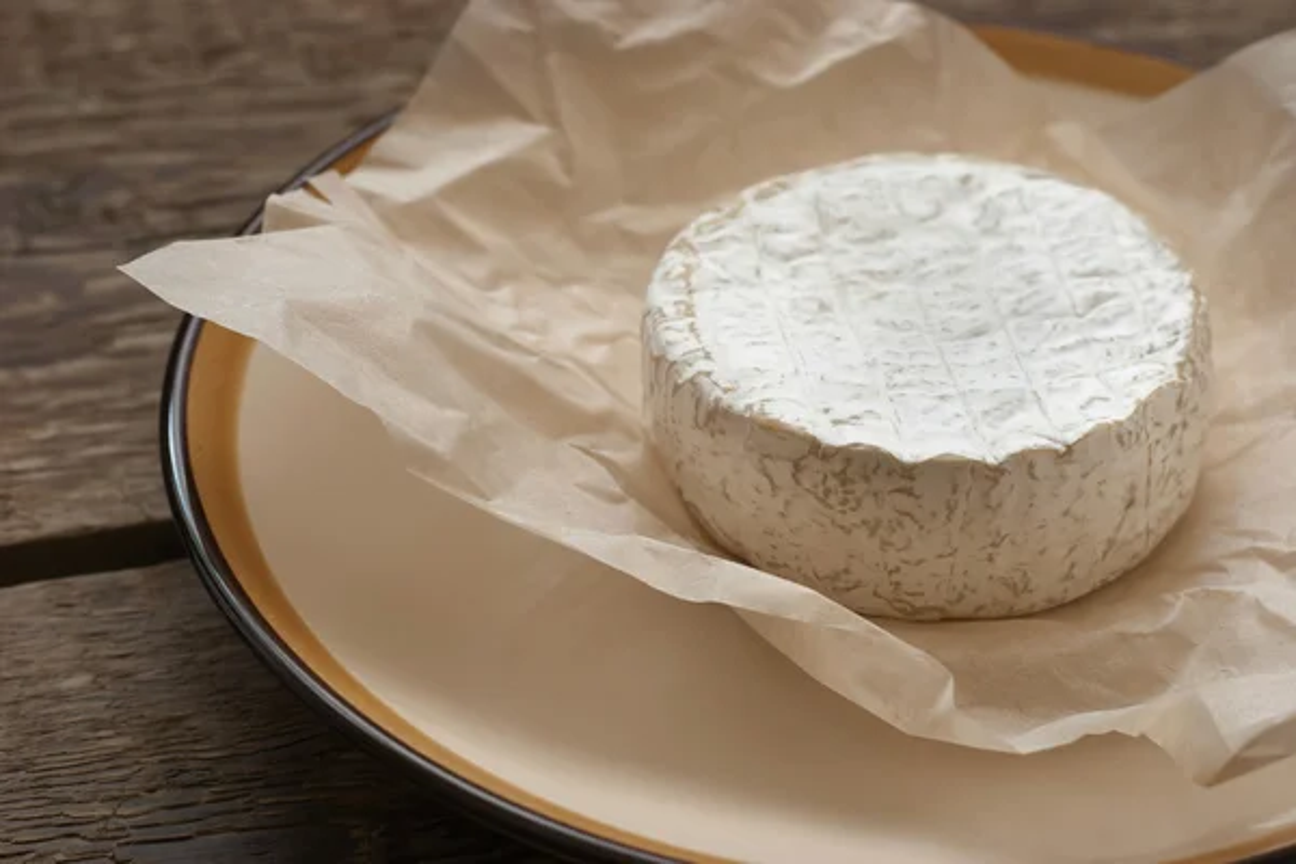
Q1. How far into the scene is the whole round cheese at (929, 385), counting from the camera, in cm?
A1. 45.1 cm.

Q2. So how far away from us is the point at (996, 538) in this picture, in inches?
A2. 17.2 in.

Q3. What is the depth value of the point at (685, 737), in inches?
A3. 16.9 in.

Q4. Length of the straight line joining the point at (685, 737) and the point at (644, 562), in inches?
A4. 1.2 in.

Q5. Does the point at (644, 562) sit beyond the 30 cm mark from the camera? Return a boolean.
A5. True

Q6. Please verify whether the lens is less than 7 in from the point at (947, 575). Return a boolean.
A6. False

